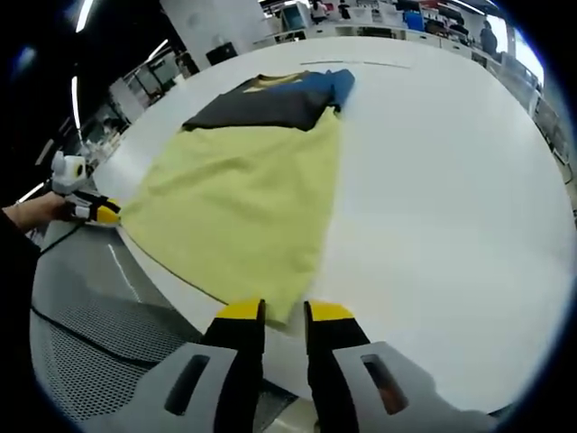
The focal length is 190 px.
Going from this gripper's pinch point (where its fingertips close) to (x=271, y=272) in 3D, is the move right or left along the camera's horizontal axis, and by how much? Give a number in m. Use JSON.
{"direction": "left", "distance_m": 0.021}

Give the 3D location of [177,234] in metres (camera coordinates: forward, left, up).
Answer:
(0.193, 0.122, -0.019)

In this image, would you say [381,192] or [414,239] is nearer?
[414,239]

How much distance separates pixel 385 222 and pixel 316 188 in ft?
0.213

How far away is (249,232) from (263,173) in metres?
0.066

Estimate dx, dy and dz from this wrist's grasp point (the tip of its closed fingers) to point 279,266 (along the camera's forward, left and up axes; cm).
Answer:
(1.0, 1.6, 1.9)

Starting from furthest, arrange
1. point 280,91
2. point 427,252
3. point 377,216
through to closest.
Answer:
point 280,91 > point 377,216 > point 427,252

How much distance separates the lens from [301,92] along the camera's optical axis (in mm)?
260

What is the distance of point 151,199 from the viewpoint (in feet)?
0.836

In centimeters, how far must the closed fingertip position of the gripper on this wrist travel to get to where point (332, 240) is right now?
4.6

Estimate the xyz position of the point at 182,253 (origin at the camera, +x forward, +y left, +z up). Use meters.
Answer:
(0.175, 0.105, -0.038)

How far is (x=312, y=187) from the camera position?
166 millimetres

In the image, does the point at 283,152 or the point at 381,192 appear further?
the point at 283,152

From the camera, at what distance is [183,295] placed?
0.150 m

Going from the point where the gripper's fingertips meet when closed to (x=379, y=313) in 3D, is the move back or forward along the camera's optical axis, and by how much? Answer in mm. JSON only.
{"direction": "back", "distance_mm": 28}

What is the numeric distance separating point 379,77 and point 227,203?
354mm

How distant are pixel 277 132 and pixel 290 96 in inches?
3.91

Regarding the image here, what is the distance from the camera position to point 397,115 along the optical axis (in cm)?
18.8

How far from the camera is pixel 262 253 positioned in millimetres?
148

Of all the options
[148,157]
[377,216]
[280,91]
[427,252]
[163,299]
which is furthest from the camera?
[148,157]

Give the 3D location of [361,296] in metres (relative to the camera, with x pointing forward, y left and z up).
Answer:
(0.110, -0.050, -0.051)

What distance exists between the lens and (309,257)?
13.4 centimetres

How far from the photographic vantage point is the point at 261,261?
14.5 cm

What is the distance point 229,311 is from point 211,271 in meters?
0.072

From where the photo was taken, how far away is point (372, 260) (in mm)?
119

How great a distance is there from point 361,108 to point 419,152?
0.348 ft

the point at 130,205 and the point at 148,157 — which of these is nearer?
the point at 130,205
